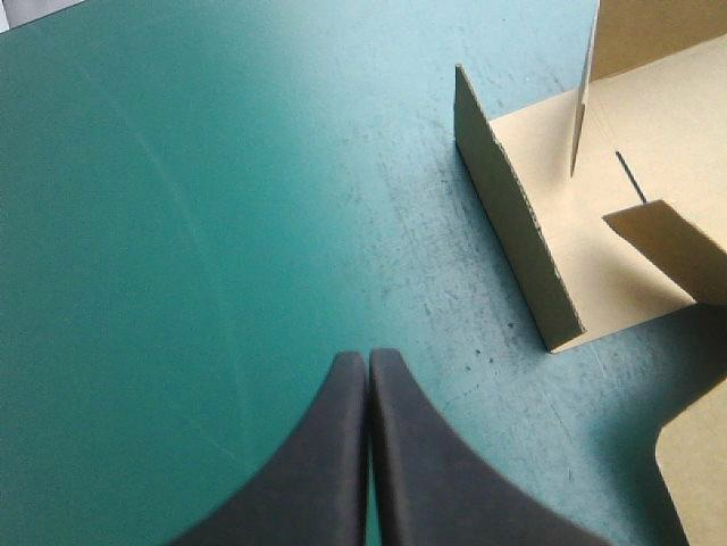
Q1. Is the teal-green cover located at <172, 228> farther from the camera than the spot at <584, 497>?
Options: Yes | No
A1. Yes

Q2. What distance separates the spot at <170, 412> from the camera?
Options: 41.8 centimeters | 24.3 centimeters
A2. 41.8 centimeters

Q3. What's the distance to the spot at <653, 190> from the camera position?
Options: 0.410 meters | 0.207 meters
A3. 0.410 meters

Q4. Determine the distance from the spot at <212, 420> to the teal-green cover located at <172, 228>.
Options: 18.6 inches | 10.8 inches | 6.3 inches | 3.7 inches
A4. 6.3 inches

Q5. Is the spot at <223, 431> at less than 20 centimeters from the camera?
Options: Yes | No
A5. No

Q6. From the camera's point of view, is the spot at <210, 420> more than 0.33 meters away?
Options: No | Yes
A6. Yes

